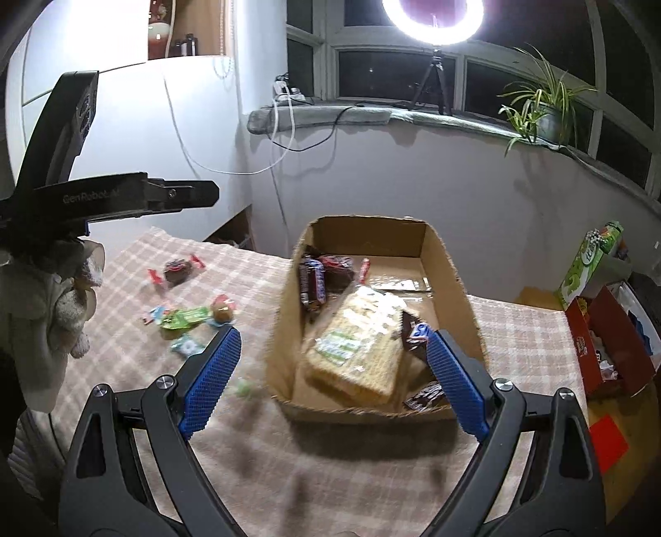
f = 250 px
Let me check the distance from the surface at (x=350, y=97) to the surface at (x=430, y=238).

1226 mm

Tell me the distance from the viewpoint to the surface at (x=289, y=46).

814 mm

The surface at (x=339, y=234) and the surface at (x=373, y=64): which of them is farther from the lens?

the surface at (x=373, y=64)

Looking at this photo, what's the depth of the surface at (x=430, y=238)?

321 mm

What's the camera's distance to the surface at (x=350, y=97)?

1188 mm

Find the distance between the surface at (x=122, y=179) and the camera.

90 mm

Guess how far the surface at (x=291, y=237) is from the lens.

855 mm

